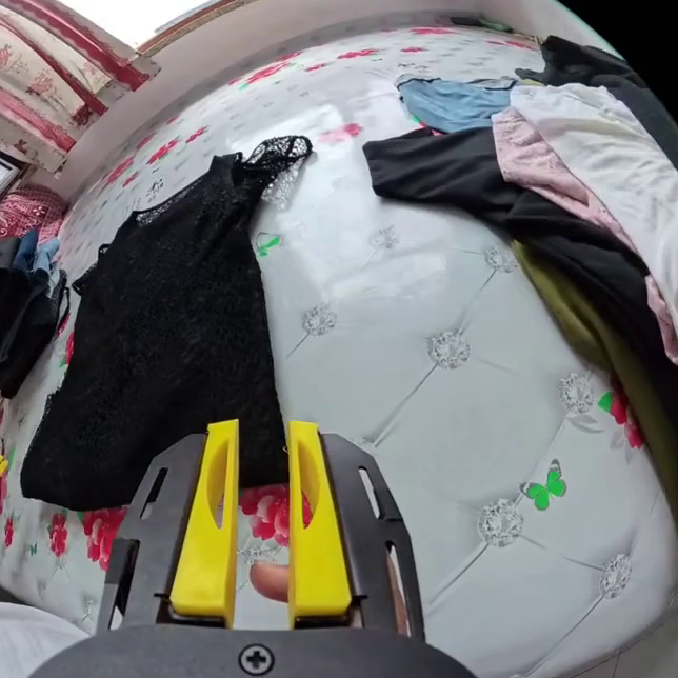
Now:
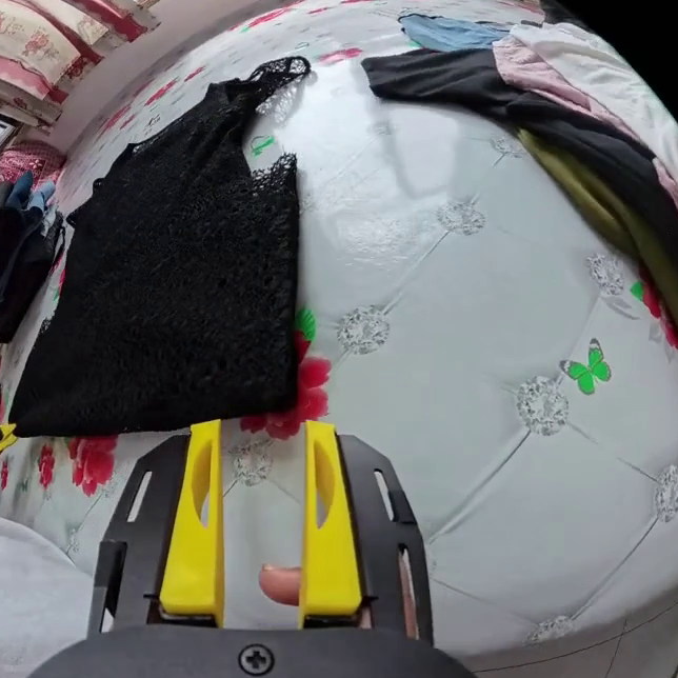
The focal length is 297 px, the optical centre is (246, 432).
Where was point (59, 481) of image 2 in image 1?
[73, 553]
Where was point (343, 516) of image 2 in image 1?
moved
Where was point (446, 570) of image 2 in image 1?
hidden
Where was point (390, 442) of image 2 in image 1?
hidden
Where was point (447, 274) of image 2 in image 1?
[430, 407]
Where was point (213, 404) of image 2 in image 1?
hidden
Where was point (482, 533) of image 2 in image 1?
[446, 622]
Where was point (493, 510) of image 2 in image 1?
[455, 605]
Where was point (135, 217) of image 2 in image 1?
[142, 302]
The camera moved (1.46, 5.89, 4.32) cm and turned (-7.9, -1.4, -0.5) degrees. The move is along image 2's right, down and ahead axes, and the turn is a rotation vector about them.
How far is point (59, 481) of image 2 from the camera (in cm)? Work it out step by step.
Match in image 1: (73, 553)
Lens distortion: too large to triangulate
Depth ≈ 41.0 cm
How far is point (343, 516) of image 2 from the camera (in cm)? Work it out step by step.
Match in image 1: it moved, so can't triangulate
Depth ≈ 7.8 cm
